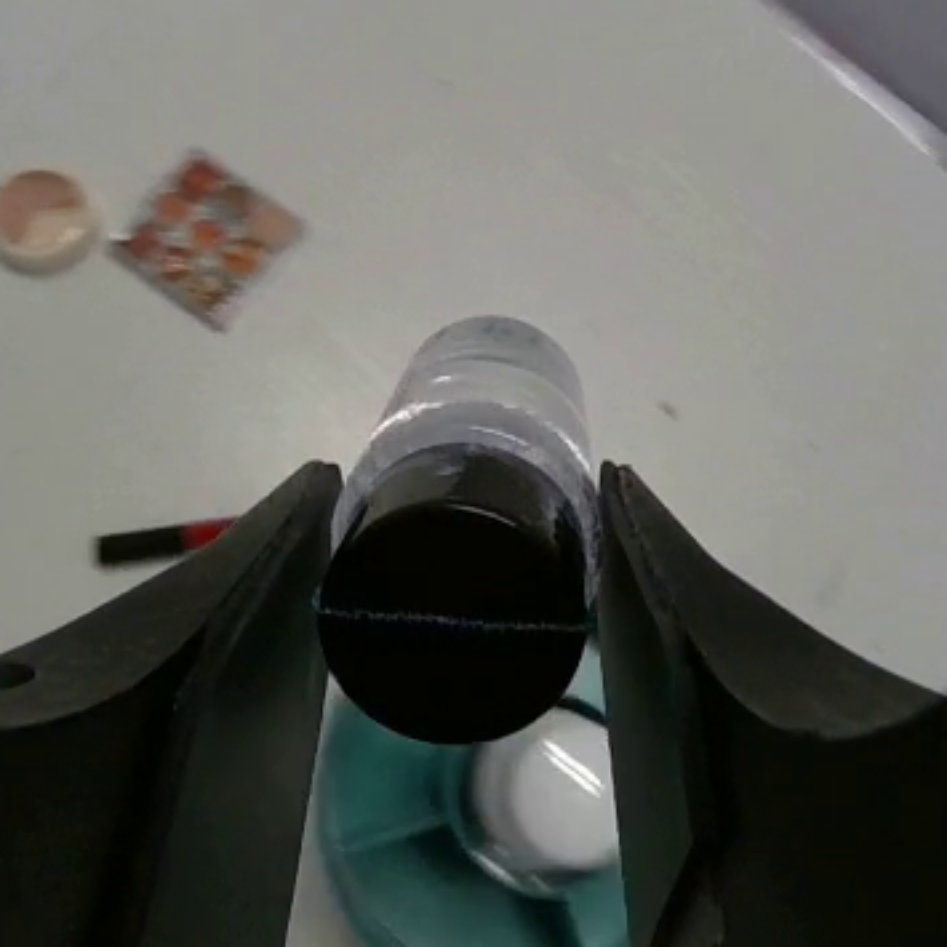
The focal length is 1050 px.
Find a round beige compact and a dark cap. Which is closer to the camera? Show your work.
Round beige compact: at (44, 222), depth ~ 48.2 cm
Dark cap: at (452, 596), depth ~ 11.3 cm
Comparison: 11.3 < 48.2
Answer: dark cap
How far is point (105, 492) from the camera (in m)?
0.460
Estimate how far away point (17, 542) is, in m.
0.448
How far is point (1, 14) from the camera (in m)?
0.531
